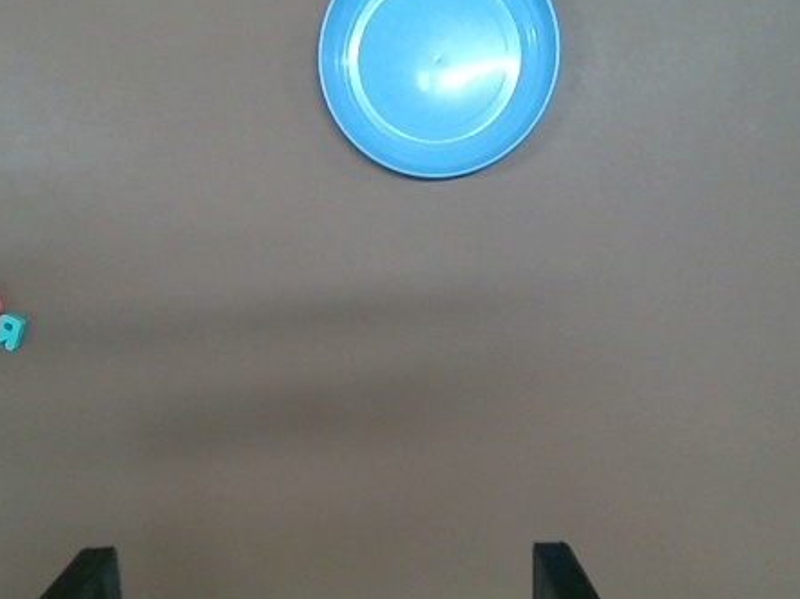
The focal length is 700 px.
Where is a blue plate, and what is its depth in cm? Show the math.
Position in the image: (440, 33)
Endpoints: (334, 0), (546, 106)
Size in pixels = √((546 - 334)² + (106 - 0)²) = 237 px
True size ≈ 19.5 cm
Distance = focal length × true size / size in pixels = 700 × 19.5 / 237 = 57.6 cm
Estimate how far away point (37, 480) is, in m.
0.72
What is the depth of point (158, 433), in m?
0.69
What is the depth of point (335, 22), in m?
0.58
